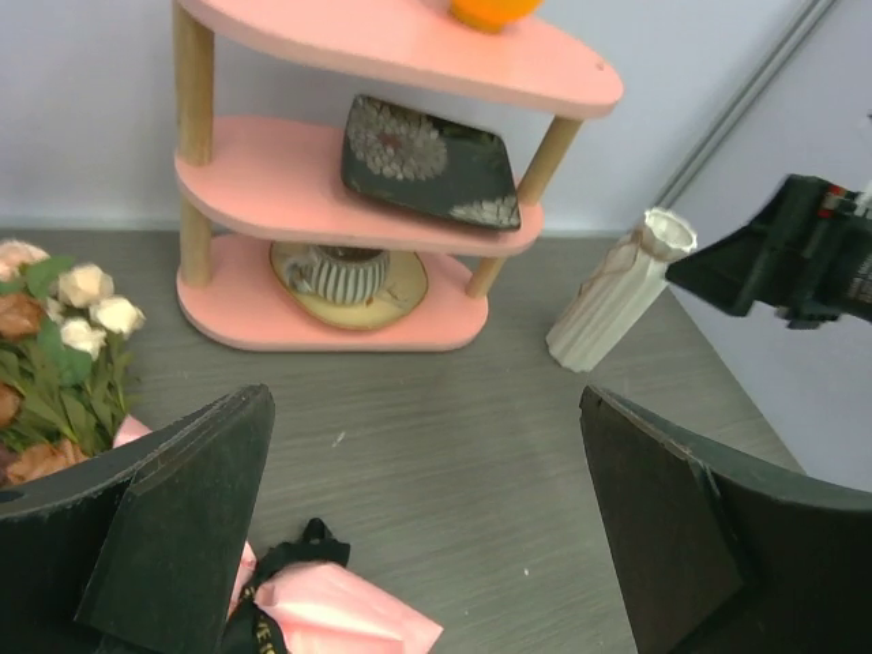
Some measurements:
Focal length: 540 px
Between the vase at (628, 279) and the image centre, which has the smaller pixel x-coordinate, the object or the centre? The centre.
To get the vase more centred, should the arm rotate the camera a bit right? Yes.
